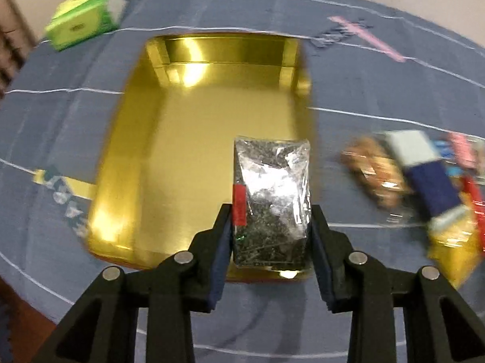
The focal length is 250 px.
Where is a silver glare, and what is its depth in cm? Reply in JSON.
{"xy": [272, 189], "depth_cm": 10.9}
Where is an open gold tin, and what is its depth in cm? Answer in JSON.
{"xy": [178, 149], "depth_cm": 23.5}
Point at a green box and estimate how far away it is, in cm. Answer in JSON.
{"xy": [82, 17], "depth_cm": 26.8}
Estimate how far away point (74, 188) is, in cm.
20.2
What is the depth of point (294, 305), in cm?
17.8
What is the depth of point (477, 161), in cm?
24.4
